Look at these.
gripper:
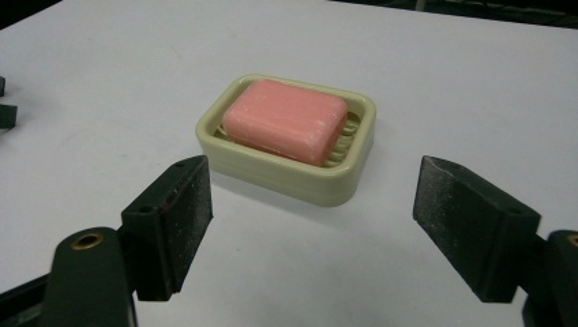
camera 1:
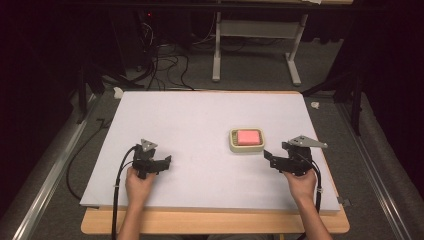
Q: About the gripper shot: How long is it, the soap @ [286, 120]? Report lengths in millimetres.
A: 78 millimeters.
